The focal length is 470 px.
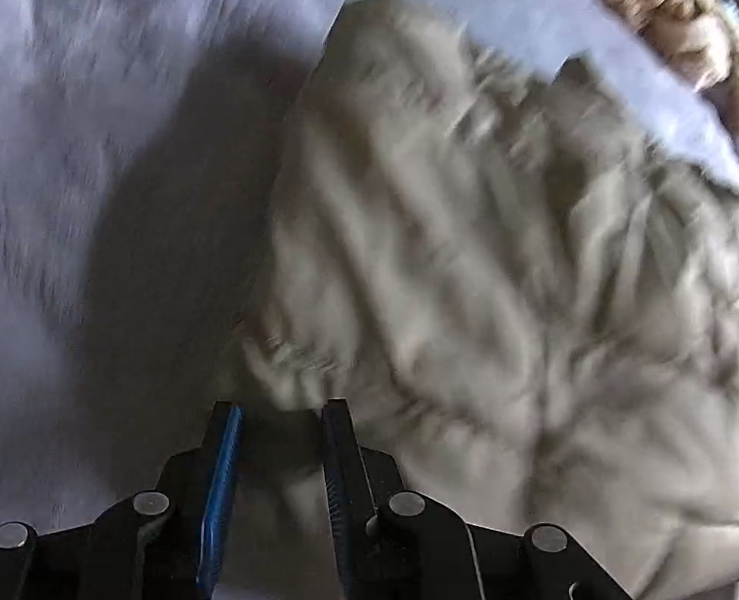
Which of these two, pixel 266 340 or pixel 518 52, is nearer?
pixel 266 340

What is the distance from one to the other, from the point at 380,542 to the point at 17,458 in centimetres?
11.2

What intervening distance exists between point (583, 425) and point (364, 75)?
0.506ft

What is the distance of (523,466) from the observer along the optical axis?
0.145m

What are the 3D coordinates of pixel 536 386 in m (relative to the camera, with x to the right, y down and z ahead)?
(0.059, 0.030, 0.156)

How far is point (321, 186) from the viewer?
0.501 feet

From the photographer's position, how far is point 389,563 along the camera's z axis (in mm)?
70

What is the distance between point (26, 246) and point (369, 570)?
6.32 inches

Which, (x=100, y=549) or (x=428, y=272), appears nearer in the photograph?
(x=100, y=549)

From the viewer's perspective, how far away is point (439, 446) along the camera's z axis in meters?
0.138

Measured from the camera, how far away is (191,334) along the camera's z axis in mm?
157

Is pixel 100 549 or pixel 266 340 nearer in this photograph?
pixel 100 549

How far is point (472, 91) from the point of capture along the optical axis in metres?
0.191

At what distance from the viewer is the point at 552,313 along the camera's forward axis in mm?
166

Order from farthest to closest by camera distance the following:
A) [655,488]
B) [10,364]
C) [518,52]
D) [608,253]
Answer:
[518,52], [608,253], [655,488], [10,364]

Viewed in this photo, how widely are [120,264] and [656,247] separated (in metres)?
0.227

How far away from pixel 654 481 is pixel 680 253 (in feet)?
0.334

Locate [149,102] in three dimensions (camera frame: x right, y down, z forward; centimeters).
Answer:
(-10.0, -9.4, 18.9)

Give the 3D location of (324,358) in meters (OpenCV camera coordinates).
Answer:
(-0.013, 0.018, 0.140)

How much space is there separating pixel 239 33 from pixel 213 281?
155mm

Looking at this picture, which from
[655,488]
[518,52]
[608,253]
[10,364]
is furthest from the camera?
[518,52]

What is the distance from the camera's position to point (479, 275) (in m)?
0.157

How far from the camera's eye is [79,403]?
0.126 metres
